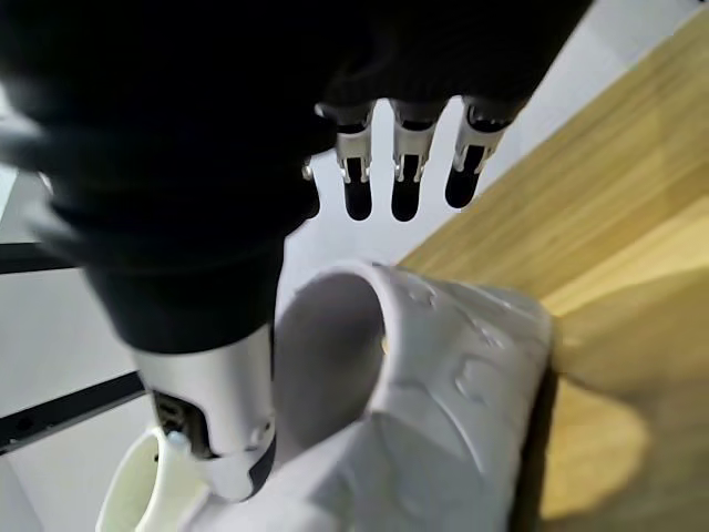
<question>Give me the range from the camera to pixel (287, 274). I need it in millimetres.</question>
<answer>389</answer>
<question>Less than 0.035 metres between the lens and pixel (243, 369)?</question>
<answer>nope</answer>
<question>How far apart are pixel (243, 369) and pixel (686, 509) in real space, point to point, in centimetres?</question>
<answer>9.0</answer>
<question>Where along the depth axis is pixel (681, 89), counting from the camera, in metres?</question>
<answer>0.177</answer>
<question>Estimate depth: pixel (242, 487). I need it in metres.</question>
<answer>0.088</answer>
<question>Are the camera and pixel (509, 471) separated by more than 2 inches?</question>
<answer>yep</answer>
